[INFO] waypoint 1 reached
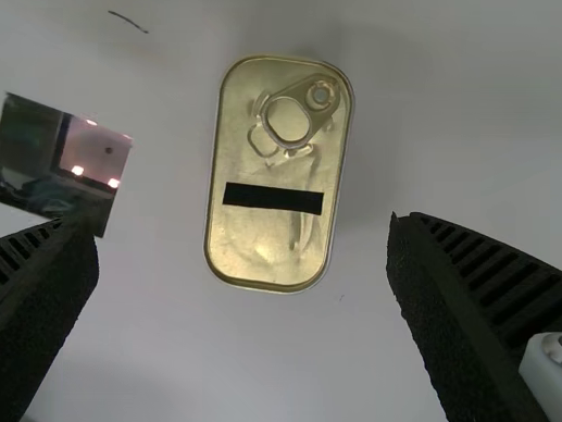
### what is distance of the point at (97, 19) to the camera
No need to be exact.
213 millimeters

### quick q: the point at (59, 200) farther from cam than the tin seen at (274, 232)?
Yes

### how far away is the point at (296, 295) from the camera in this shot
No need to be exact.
247 millimeters

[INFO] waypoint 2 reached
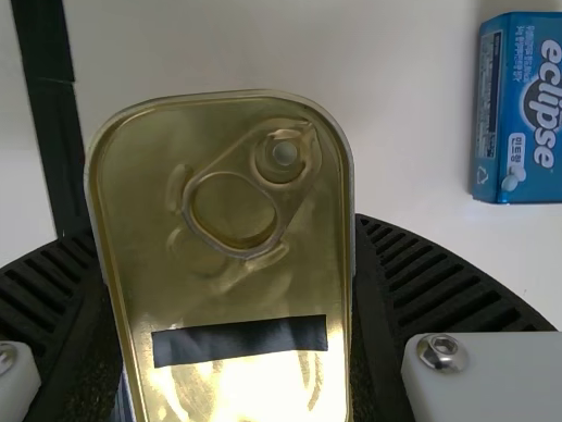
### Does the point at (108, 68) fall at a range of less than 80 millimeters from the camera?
No

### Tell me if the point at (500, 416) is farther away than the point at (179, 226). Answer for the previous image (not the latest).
No

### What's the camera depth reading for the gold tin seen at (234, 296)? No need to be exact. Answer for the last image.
92 millimeters

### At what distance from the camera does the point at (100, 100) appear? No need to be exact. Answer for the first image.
222 millimeters

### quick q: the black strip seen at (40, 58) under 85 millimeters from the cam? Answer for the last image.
No

